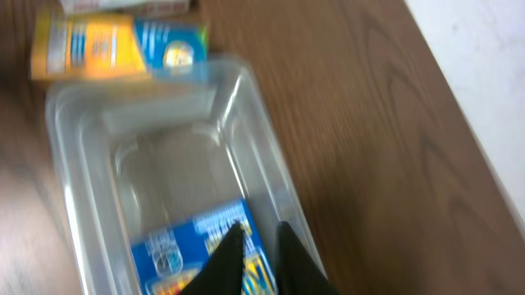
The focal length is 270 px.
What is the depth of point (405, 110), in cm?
36.7
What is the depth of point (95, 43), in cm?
22.5
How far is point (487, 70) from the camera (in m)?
0.357
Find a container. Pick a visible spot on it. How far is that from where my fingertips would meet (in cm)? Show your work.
Where the fingertips would meet: pixel (259, 244), depth ≈ 9.5 cm
Container: pixel (166, 151), depth ≈ 26.2 cm
Ahead = object depth - fingertip depth = 26.2 - 9.5 = 16.7 cm
Right of the fingertips ≈ -9.1 cm
Down from the fingertips ≈ -3.0 cm
Total distance = √(ahead² + right² + down²) = √(16.7² + (-9.1)² + (-3.0)²) = 19.3 cm
